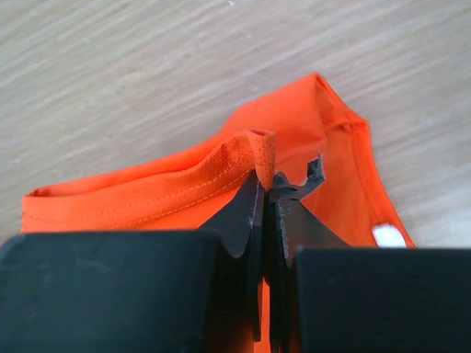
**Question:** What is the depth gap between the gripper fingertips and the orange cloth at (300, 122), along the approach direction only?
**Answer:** 3.4 in

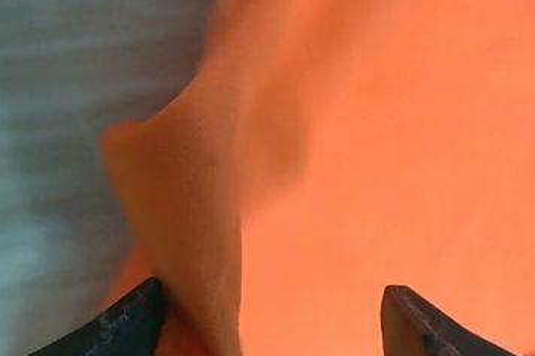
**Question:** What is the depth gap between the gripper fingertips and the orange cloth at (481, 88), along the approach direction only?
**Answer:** 3.2 in

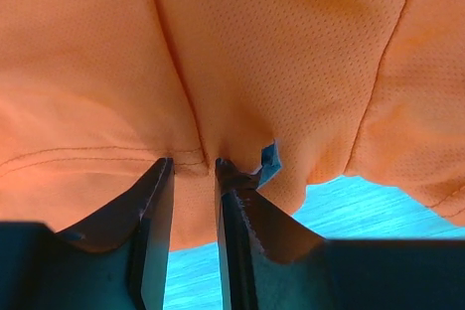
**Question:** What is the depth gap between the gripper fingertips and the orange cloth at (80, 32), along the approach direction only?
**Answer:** 0.9 in

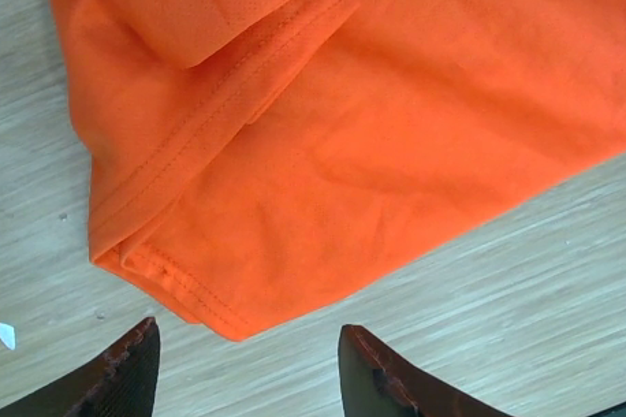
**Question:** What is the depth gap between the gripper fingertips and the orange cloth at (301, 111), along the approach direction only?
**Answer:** 4.5 in

